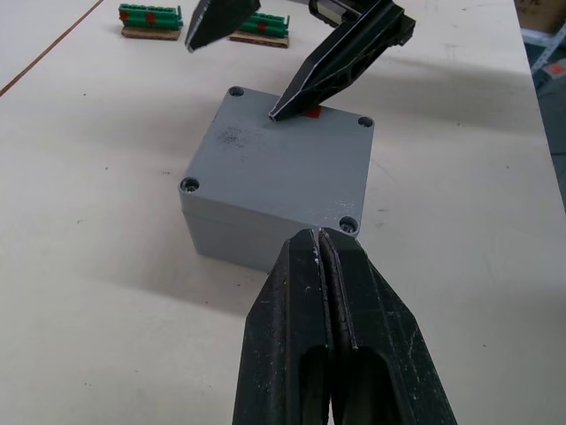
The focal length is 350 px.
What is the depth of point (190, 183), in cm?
14.1
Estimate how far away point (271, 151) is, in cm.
15.1
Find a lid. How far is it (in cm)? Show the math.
Location: (279, 163)
Edge pixels: (203, 139), (366, 178)
Size in pixels = √((366 − 203)² + (178 − 139)²) = 168 px
Actual size ≈ 7.2 cm
Depth = focal length × actual size / size in pixels = 350 × 7.2 / 168 = 15.0 cm
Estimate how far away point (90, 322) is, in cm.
15.7
